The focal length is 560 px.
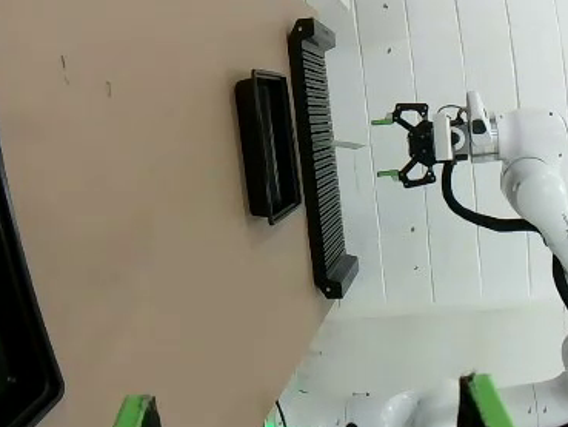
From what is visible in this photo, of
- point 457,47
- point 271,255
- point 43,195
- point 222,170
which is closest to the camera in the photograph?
point 43,195

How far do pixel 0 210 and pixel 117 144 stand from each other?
0.161 metres

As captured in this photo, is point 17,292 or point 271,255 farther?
point 271,255

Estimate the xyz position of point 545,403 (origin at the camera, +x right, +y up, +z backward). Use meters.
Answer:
(0.485, -0.355, -0.919)

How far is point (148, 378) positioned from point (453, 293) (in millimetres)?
1806

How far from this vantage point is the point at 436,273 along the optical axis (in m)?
2.064

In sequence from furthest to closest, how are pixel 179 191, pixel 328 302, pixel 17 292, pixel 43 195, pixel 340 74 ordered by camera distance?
pixel 340 74 → pixel 328 302 → pixel 179 191 → pixel 43 195 → pixel 17 292

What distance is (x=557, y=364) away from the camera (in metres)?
1.919

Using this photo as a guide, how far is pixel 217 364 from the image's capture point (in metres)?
0.553

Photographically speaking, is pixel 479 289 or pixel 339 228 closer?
pixel 339 228

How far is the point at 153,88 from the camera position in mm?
467

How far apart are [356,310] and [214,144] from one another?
170.6 centimetres

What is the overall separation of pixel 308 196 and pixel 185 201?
43.1 cm

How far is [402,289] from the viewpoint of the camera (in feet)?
6.932

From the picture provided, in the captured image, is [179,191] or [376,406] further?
[376,406]

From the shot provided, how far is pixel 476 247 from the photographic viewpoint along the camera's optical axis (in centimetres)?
200.1

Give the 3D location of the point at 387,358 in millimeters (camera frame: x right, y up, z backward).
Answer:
(407, -578, -2141)

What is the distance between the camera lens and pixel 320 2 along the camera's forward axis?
6.665ft

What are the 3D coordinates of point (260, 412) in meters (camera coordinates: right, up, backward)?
(-0.030, -0.241, -0.647)

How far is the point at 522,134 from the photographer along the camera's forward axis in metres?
0.873

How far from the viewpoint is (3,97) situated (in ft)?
0.968

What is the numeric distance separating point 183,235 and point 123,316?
0.124 metres

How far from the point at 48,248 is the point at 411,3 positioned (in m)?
1.897
